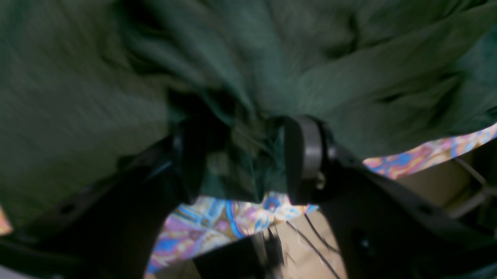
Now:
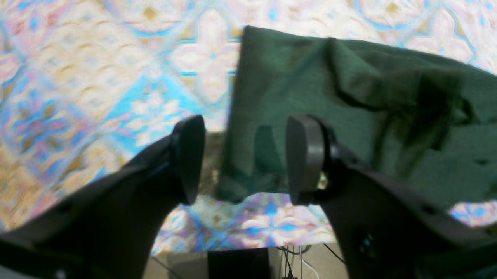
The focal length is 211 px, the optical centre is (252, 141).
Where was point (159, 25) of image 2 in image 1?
out of view
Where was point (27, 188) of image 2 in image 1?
out of view
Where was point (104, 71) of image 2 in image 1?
out of view
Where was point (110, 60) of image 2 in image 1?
out of view
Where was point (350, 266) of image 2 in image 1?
on the gripper
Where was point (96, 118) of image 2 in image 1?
out of view
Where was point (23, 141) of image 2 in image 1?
out of view
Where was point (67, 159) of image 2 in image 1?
out of view
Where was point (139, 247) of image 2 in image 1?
on the gripper
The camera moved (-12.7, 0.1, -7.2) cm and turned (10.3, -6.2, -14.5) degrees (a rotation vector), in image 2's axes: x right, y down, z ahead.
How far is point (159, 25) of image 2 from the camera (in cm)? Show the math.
Match in image 1: out of view, so can't triangulate
Estimated depth ≈ 21.6 cm
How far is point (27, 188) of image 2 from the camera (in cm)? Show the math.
Match in image 1: out of view, so can't triangulate
Estimated depth ≈ 23.7 cm
